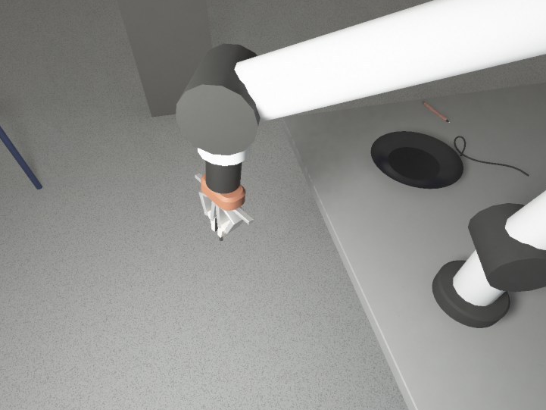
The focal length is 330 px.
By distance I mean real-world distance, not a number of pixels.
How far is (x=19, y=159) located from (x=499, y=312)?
1842 mm

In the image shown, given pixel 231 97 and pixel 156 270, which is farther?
pixel 156 270

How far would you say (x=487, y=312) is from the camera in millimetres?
555

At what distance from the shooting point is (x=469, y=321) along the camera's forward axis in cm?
56.1

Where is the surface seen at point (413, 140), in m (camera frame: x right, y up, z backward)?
(0.377, 0.174, -0.898)

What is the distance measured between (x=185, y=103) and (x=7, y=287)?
141.2 centimetres

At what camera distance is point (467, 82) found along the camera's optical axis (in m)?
2.393

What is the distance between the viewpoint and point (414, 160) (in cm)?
85.5

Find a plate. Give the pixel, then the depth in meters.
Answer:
(416, 160), 0.856 meters

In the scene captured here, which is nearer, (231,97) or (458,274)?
(231,97)

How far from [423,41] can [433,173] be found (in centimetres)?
60.9

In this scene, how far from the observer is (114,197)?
1.613 metres

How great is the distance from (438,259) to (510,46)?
476mm

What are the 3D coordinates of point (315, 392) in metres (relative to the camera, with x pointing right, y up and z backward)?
(0.133, -0.589, -1.066)

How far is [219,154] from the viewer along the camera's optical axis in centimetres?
37.9

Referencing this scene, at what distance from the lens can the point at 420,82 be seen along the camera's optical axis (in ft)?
1.021

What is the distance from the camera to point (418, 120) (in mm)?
980

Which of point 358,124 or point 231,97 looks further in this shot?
point 358,124
